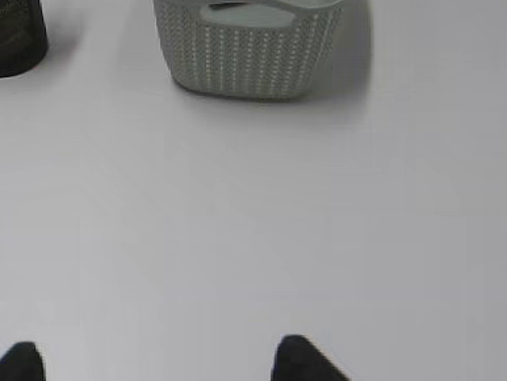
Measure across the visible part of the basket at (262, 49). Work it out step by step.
Actual size ≈ 12.8 cm
Edges: (159, 32), (334, 32)
Apparent size = 334 - 159 = 175 px
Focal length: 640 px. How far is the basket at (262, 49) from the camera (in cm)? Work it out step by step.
Distance from the camera = focal length · actual size / apparent size = 640 · 12.8 / 175 = 46.8 cm
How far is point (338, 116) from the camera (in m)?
0.501
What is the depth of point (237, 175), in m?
0.466
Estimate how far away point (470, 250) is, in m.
0.420
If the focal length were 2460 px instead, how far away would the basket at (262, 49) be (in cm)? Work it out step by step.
Distance from the camera = focal length · actual size / apparent size = 2460 · 12.8 / 175 = 179.9 cm
